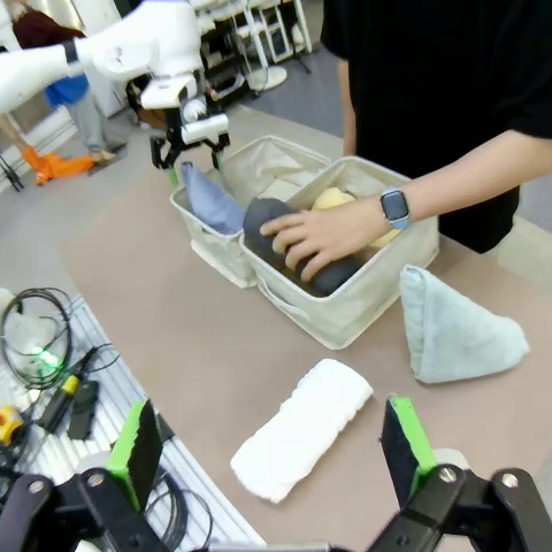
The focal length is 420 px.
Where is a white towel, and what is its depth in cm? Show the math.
Location: (286, 447)
Edge pixels: (279, 410), (325, 451)
Span in pixels = √((325 - 279)² + (451 - 410)²) = 62 px
Physical span ≈ 8.3 cm
Depth = focal length × physical span / span in pixels = 420 × 8.3 / 62 = 56.2 cm
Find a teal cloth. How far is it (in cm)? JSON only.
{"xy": [457, 339], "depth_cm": 51.5}
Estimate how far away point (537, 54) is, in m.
0.423
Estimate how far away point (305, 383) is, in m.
0.577
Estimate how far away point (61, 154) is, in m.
3.670
